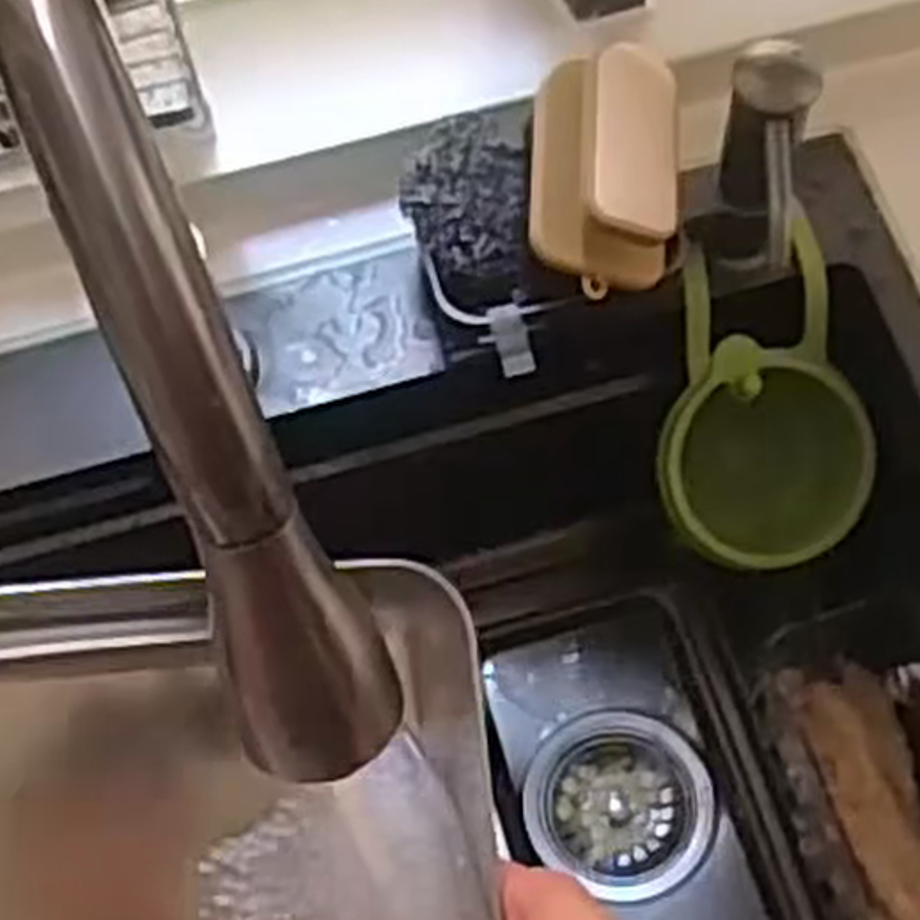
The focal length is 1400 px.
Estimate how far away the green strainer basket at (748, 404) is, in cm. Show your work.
Edges: (693, 246), (787, 567)
Physical size across the view ≈ 16.8 cm
Apparent size = √((787 - 693)² + (567 - 246)²) = 334 px
Depth = focal length × physical size / apparent size = 1400 × 16.8 / 334 = 70.4 cm
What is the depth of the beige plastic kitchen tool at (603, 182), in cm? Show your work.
Edges: (603, 48), (603, 293)
Physical size across the view ≈ 10.4 cm
Apparent size = 293 - 48 = 245 px
Depth = focal length × physical size / apparent size = 1400 × 10.4 / 245 = 59.4 cm
